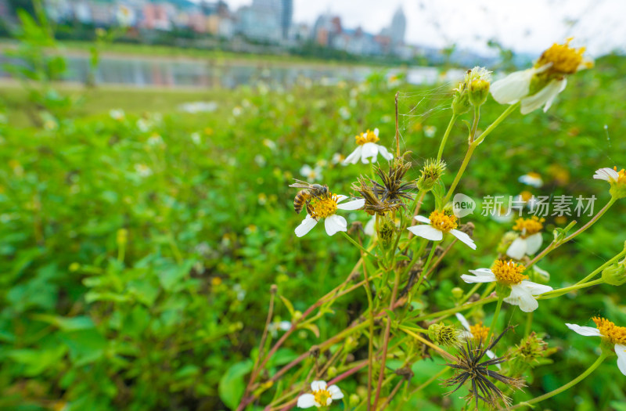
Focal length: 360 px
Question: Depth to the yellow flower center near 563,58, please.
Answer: 9.8 cm

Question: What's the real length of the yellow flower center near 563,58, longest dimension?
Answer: 1.4 cm

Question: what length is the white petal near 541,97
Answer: 1.3 cm

